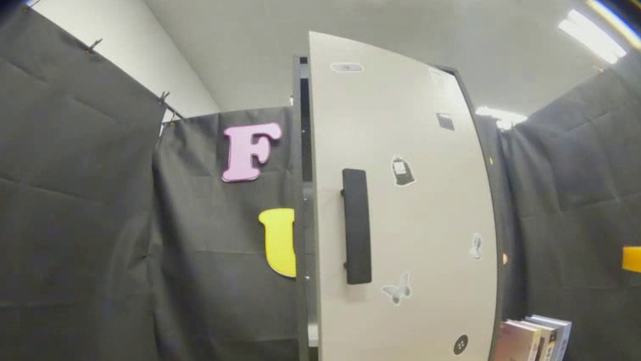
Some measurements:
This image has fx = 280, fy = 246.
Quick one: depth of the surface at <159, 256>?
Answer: 96 cm
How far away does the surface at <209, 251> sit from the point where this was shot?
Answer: 100 cm
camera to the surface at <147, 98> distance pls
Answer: 114 cm
